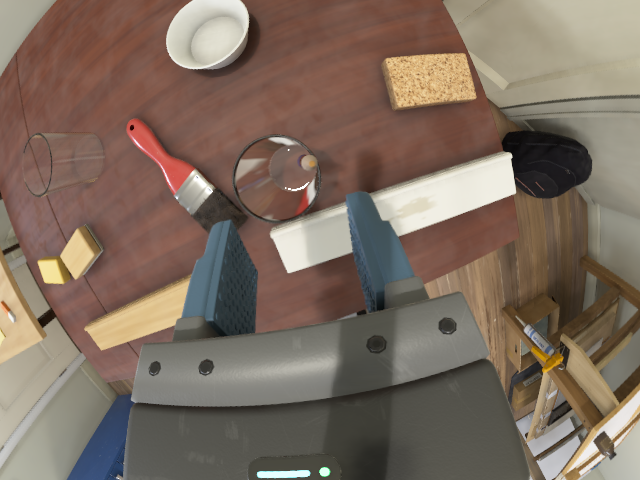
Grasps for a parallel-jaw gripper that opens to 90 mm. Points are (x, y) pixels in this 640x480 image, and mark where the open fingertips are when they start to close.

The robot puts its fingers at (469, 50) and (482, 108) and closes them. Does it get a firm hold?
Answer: No

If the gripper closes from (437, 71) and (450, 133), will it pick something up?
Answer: No

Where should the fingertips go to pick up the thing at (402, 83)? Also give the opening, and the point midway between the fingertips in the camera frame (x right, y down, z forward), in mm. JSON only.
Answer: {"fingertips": [[418, 51], [434, 113]], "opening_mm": 83, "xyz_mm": [134, -197, 288]}

